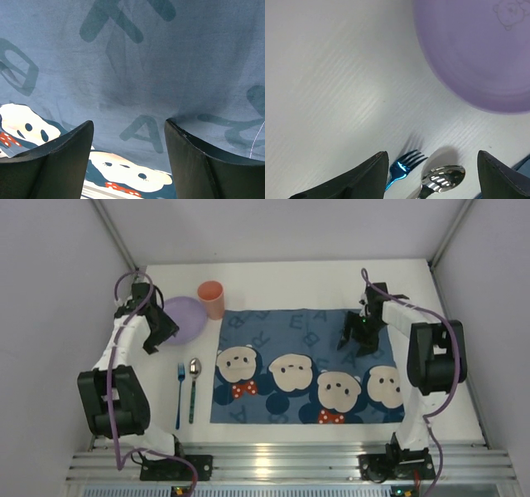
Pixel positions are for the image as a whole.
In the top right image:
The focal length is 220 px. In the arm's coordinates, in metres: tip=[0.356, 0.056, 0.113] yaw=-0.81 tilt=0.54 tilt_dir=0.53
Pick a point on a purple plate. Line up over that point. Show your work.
Purple plate: at (510, 51)
Going straight down, the gripper lands at: (420, 116)
Offset right in the picture ≈ 0.094 m
Offset up in the picture ≈ 0.068 m
Picture right, in the arm's axes = (cos(yaw), sin(yaw)) = (cos(-0.81), sin(-0.81)) = (0.689, -0.724)
Picture up, in the arm's axes = (-sin(yaw), cos(yaw)) = (0.724, 0.689)
Move = offset right × picture right + offset up × picture up = 0.094 × (0.689, -0.724) + 0.068 × (0.724, 0.689) = (0.114, -0.021) m
Target = tip + move = (0.356, 0.056) + (0.114, -0.021) = (0.470, 0.035) m
Length of the move = √(0.114² + (-0.021)²) = 0.116 m
Lined up before the move (within 0.02 m)? 0.116 ≥ 0.02, so no
